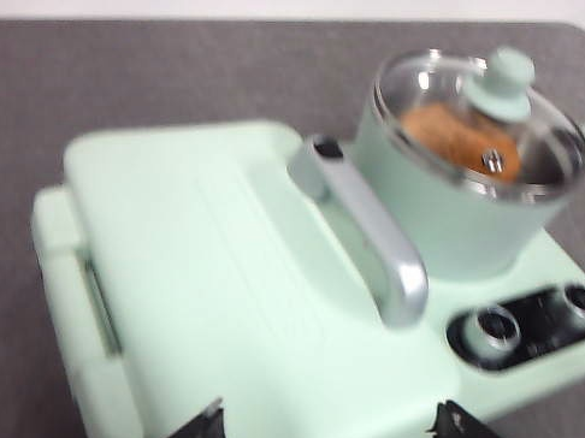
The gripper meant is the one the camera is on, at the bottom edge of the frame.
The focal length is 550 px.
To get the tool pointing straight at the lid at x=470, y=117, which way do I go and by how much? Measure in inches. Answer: That's 4 inches right and 2 inches up.
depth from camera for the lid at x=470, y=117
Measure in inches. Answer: Its depth is about 14 inches.
